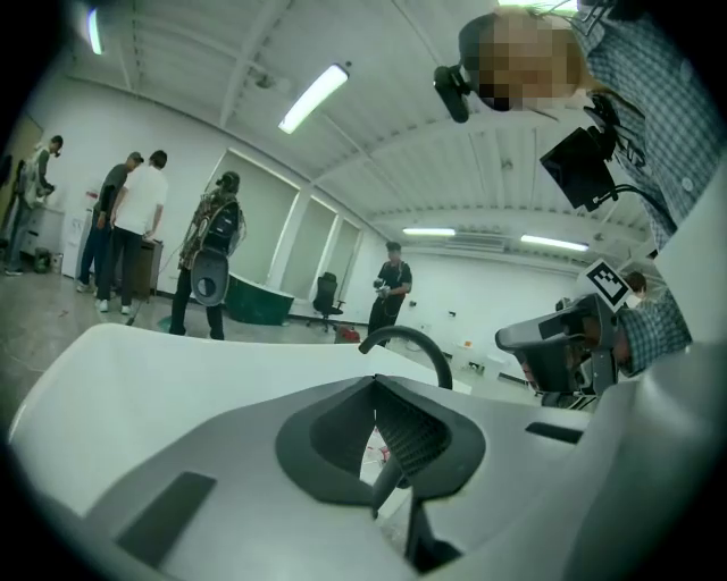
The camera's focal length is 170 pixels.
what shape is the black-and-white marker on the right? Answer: Square, tilted like a diamond
Distance from camera: which is greater, the spout at (418,340) or pixel (264,212)? Answer: pixel (264,212)
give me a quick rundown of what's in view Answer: Looking past a grey gripper with dark ridged jaws at a white surface with a dark curved piece arching up behind it. Someone in a checked shirt is close on the right, next to a handheld device with a black-and-white marker. Several other people are standing around a white room with strip lights on the ceiling.
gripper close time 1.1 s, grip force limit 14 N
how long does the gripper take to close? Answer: It takes 1.1 s to close.
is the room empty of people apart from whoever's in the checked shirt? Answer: No, several other people are standing in the background.
